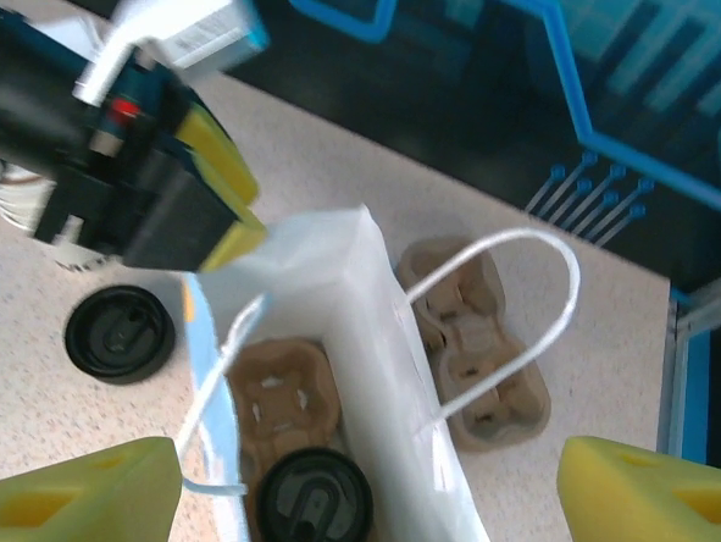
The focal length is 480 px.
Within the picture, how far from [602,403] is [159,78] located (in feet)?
1.832

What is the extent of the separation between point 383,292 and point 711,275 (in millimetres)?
564

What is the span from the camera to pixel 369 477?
0.396 metres

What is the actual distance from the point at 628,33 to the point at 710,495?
50.3 cm

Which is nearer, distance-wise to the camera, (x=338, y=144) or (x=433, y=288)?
(x=433, y=288)

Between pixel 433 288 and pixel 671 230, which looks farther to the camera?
pixel 671 230

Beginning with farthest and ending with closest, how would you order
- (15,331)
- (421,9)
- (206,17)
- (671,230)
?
(671,230) → (421,9) → (15,331) → (206,17)

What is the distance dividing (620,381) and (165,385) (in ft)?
1.710

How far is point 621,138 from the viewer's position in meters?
0.533

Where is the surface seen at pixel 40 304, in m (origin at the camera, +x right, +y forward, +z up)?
(-0.328, 0.486, -0.035)

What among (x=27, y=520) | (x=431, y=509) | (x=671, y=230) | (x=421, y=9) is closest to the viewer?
(x=27, y=520)

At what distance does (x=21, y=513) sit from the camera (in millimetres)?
70

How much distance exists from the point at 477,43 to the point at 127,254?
1.469ft

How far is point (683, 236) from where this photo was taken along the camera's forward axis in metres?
0.597

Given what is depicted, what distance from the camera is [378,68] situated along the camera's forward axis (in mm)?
587

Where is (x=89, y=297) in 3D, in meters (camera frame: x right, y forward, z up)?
(-0.253, 0.443, -0.025)

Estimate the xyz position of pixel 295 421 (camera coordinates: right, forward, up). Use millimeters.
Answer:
(-65, 474, -151)

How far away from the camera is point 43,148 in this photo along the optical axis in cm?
19.5

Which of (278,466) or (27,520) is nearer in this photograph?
(27,520)

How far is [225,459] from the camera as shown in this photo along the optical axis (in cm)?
22.5

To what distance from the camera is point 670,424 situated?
576mm

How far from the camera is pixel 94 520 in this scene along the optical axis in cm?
6.5

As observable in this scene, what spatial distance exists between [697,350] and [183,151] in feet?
2.299
